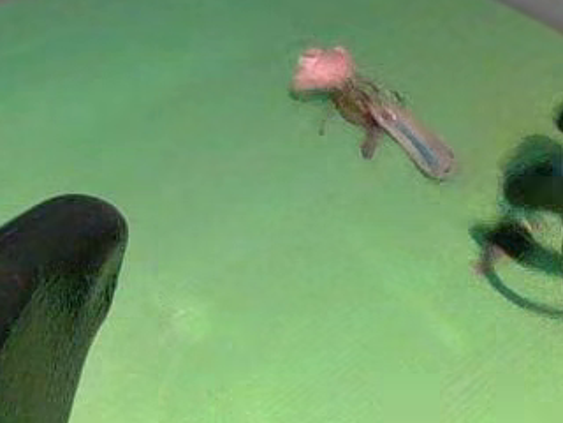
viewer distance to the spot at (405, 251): 14.6 inches.
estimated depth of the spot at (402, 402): 12.3 inches.
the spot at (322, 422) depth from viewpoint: 12.0 inches.
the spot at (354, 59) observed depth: 19.2 inches.
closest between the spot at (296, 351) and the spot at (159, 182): The spot at (296, 351).
